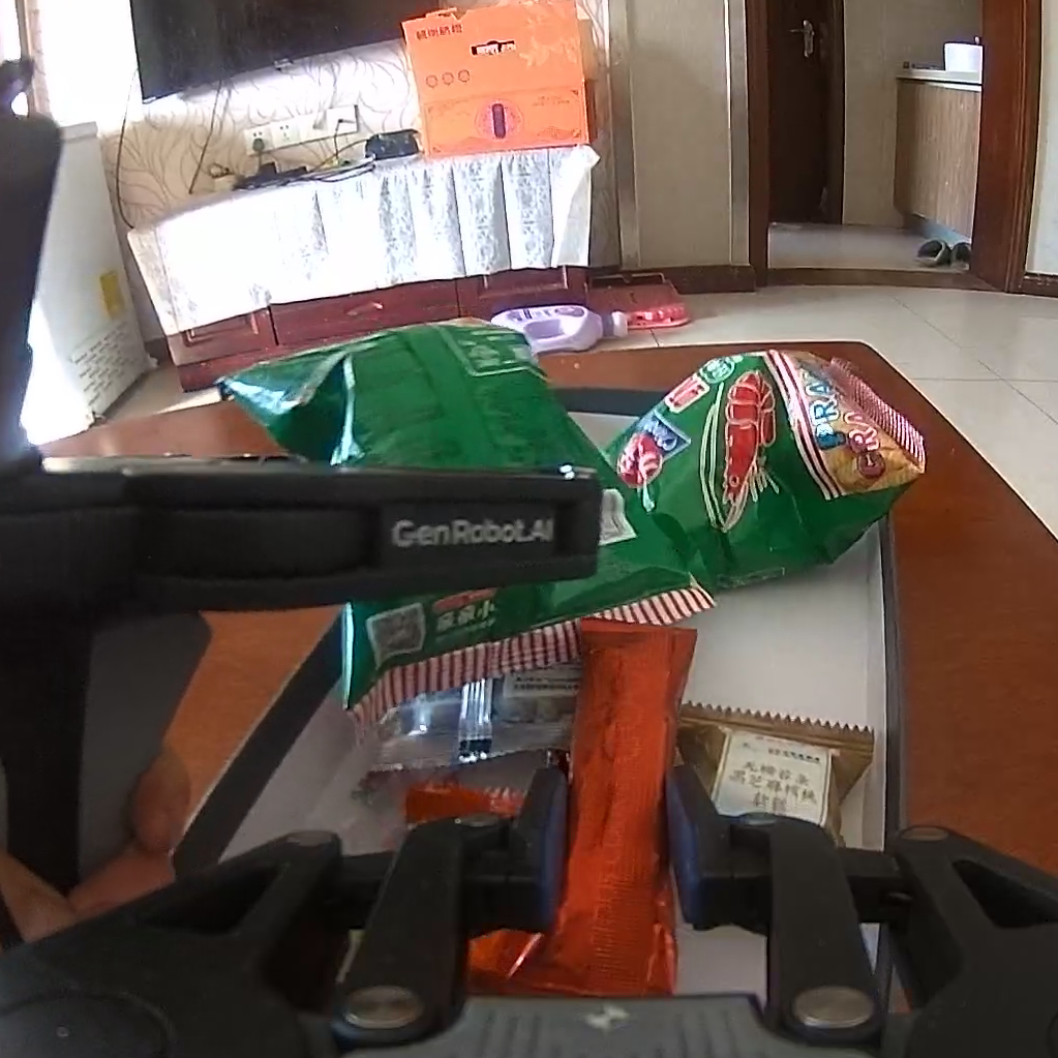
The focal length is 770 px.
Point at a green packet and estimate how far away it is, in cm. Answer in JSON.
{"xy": [773, 455], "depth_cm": 26.3}
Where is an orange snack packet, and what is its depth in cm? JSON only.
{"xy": [611, 936], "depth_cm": 11.0}
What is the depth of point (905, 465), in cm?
26.0
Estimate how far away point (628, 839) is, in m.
0.118
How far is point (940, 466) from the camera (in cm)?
37.6
